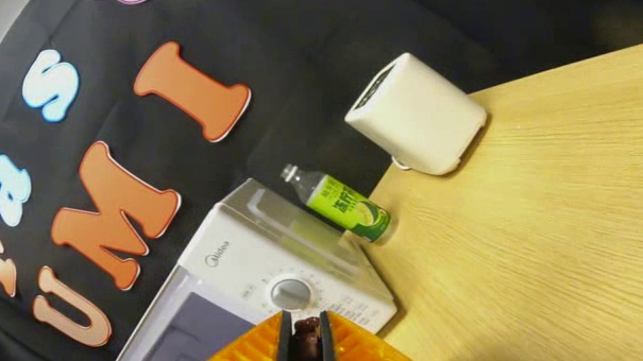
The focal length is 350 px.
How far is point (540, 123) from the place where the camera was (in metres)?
0.306

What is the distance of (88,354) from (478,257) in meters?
1.220

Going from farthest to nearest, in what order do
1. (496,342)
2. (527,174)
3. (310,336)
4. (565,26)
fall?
(565,26) > (527,174) > (496,342) > (310,336)

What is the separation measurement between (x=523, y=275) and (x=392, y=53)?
0.716 meters

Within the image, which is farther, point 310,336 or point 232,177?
point 232,177

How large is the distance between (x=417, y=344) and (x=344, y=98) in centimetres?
66.1

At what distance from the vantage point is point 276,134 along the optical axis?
0.815m

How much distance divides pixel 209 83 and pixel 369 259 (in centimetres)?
60.9

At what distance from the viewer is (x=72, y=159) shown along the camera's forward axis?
0.768 m

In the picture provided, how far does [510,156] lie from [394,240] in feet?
0.748

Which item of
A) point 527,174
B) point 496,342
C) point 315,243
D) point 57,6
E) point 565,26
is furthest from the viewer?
point 57,6

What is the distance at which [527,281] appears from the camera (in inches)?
8.47

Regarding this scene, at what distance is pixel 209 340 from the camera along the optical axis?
23.20 inches

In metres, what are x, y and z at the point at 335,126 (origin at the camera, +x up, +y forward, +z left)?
(0.147, 0.814, -0.034)

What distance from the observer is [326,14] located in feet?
2.541

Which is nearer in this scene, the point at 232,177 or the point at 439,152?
the point at 439,152

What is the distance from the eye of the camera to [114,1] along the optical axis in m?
0.743

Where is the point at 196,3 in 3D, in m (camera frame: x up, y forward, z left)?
(0.550, 0.774, 0.340)

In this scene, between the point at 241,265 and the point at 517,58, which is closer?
the point at 241,265

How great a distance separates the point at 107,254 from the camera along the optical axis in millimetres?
793

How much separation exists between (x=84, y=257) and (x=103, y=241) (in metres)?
0.102

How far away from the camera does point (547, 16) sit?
55.7cm

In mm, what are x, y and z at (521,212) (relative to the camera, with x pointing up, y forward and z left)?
(-35, 270, -181)
